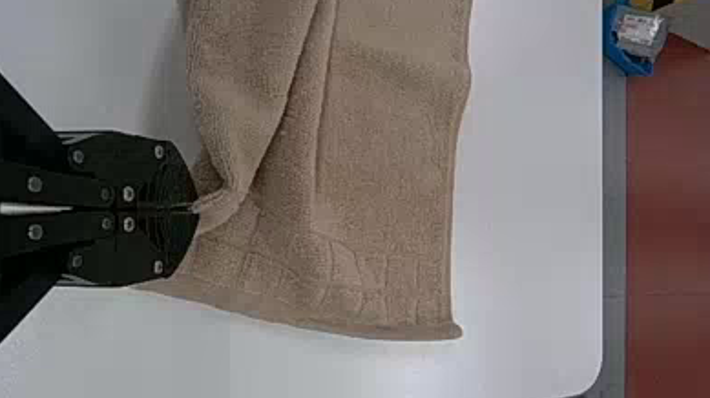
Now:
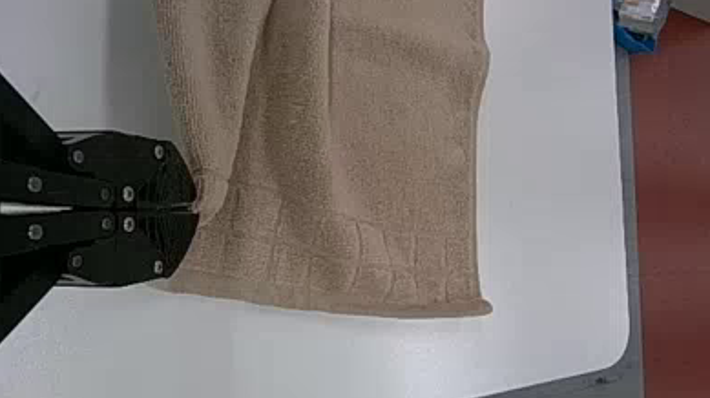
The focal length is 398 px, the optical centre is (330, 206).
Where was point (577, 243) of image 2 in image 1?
[555, 269]
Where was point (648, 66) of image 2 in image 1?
[645, 89]
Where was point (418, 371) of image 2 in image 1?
[387, 392]
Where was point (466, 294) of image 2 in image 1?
[436, 317]
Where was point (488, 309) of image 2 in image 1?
[458, 333]
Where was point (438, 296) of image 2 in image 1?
[408, 318]
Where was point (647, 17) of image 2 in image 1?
[645, 40]
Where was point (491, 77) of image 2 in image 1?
[478, 101]
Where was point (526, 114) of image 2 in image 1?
[511, 139]
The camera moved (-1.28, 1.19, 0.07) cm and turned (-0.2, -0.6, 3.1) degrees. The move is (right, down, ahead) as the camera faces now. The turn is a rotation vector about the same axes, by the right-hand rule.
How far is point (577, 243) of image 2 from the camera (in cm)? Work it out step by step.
Match in image 1: (555, 269)
Lens distortion: small
With the camera's turn undone = (555, 269) rotated by (0.2, 0.6, -3.1) degrees = (563, 256)
Disparity in x = 563 - 577 = -14 px
Pixels from centre = 563 - 330 = 233 px
Depth = (focal length * move right - pixels from centre * move ahead) / disparity = (398 * (-1.28) - 233 * 0.07) / (-14) = (-509.44 - 16.31) / (-14) = -525.75 / (-14) = 37.6 cm
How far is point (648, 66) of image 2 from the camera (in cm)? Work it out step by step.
Match in image 1: (645, 89)
Lens distortion: small
With the camera's turn undone = (645, 89) rotated by (0.2, 0.6, -3.1) degrees = (645, 69)
Disparity in x = 645 - 648 = -3 px, too small to triangulate
Depth by eye ~ 187.6 cm
